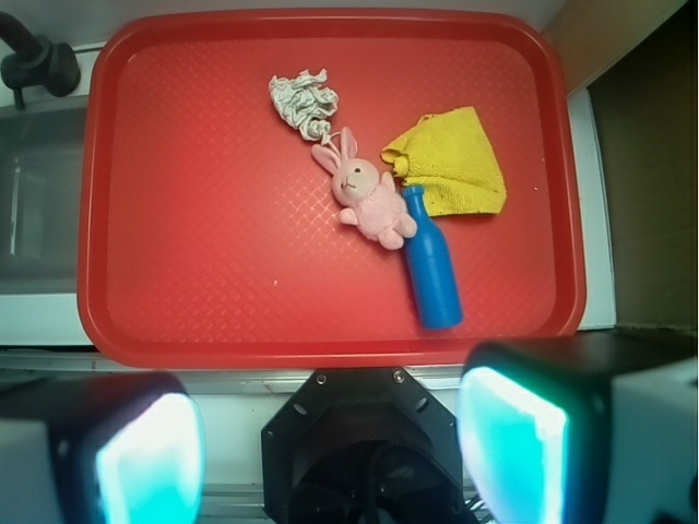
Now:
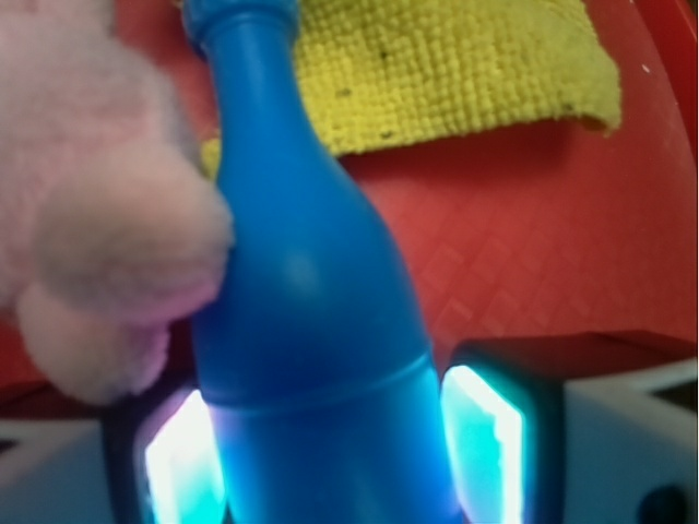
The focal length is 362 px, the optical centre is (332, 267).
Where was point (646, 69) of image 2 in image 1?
[535, 188]
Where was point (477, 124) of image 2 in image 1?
[460, 212]
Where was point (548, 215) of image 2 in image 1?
[485, 234]
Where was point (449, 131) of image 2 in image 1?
[454, 213]
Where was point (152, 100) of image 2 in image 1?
[403, 206]
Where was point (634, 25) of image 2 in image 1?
[535, 173]
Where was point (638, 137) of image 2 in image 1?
[524, 213]
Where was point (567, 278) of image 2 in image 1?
[488, 251]
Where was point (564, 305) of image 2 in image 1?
[486, 258]
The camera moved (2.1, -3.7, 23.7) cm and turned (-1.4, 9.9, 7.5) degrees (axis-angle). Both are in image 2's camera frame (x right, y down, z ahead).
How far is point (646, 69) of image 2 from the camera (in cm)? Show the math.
Match in image 1: (535, 188)
Lens distortion: too large to triangulate
Estimated depth: about 9.2 cm
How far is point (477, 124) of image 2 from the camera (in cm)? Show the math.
Match in image 1: (460, 212)
Lens distortion: small
Without the rotation = (460, 212) rotated by (1.4, -9.9, -7.5) degrees = (385, 194)
Shift in x = 385 - 477 = -92 px
Pixels from centre = 385 - 332 = 53 px
Depth = (focal length * move right - pixels from centre * move ahead) / shift = (362 * 2.1 - 53 * 23.7) / (-92) = (760.2 - 1256.1) / (-92) = -495.9 / (-92) = 5.4 cm
